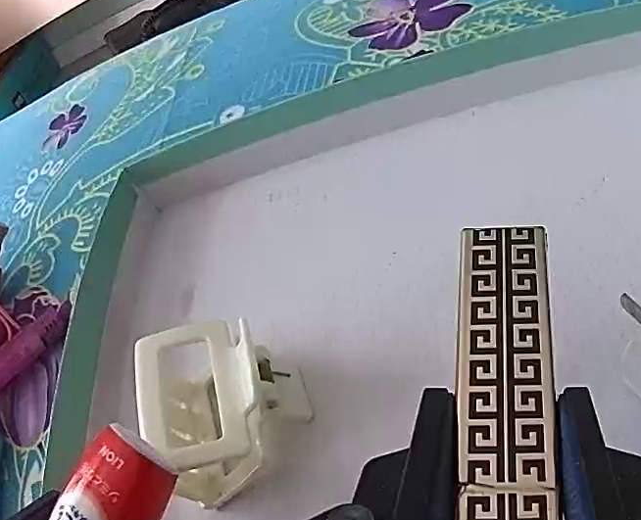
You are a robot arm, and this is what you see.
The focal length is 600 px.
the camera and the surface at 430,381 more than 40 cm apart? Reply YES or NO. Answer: NO
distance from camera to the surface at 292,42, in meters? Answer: approximately 0.33 m
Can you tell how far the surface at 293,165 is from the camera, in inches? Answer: approximately 10 in
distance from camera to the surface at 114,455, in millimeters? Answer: approximately 141 mm
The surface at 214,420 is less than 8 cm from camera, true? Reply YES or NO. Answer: NO
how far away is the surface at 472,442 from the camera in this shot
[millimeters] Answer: approximately 105 mm
